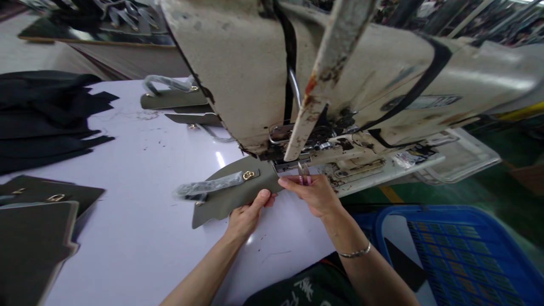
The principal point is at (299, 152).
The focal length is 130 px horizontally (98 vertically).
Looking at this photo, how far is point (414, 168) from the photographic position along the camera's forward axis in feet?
1.76

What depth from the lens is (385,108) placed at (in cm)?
12.9

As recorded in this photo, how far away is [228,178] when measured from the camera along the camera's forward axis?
240 mm

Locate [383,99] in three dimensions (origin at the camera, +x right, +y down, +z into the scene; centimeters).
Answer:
(7.1, -6.0, 11.3)

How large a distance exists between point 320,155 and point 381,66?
0.24 meters

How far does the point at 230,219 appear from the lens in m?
0.23

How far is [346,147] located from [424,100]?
0.21 m

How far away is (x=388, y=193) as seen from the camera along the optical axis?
51.78 inches

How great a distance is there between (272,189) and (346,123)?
202mm

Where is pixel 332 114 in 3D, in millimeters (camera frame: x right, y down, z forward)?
(29, -46, 121)

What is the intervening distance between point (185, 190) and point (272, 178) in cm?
13.9

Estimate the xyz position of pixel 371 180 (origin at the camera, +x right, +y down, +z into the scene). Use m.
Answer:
(0.250, 0.130, 0.470)

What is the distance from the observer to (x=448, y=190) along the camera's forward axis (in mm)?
1632

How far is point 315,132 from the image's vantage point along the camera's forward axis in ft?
0.41

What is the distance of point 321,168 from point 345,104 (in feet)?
1.20

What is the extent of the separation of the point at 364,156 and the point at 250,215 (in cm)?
32.0

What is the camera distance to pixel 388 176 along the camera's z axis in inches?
19.50

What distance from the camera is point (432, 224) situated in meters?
0.65
